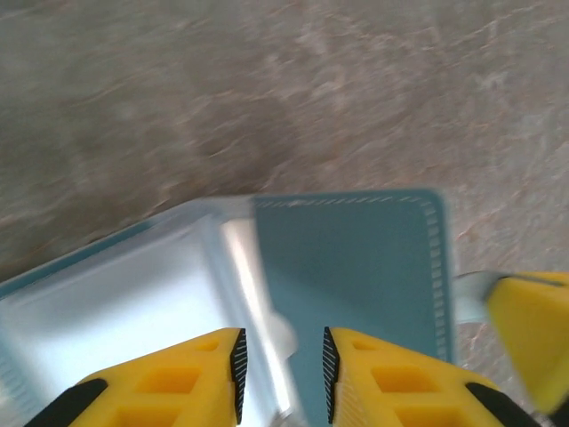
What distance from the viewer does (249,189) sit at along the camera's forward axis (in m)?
0.141

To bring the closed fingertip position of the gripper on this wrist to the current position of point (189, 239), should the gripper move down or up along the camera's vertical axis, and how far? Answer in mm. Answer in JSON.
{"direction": "up", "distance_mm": 25}

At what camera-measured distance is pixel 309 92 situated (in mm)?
147

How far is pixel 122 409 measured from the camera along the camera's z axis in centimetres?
5.8

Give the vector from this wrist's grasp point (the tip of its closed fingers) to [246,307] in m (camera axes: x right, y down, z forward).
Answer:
(-0.015, 0.003, 0.049)

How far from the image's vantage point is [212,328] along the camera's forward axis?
0.141m

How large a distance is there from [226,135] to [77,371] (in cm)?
9.7

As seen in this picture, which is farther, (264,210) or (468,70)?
(468,70)

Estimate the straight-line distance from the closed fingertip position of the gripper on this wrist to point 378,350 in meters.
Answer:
0.027

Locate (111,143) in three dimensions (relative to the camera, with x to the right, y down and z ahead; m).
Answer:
(-0.054, -0.023, 0.111)

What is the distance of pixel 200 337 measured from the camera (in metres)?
0.082

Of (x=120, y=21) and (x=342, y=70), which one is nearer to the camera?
(x=120, y=21)

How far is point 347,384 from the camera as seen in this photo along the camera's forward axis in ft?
0.222

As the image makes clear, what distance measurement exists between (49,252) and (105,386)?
6.4 cm

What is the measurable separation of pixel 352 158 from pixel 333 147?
0.043ft

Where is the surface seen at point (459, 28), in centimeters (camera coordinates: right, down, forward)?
(9.8, -10.2, 19.0)

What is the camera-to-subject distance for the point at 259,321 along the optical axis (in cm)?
14.6

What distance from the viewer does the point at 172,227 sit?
0.417 ft

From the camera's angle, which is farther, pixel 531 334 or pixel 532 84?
pixel 532 84

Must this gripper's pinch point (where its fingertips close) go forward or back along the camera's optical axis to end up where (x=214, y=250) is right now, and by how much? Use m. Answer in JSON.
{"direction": "forward", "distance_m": 0.041}

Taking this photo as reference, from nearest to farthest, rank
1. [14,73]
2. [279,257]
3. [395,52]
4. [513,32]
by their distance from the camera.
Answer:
[14,73]
[279,257]
[395,52]
[513,32]

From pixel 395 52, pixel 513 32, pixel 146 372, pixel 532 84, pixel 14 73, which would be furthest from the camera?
pixel 532 84

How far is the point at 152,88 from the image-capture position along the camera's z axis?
0.115 meters

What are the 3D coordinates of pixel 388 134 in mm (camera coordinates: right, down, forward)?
(55, -40, 176)

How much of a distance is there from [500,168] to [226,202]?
0.679 feet

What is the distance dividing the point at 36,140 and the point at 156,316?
0.070 meters
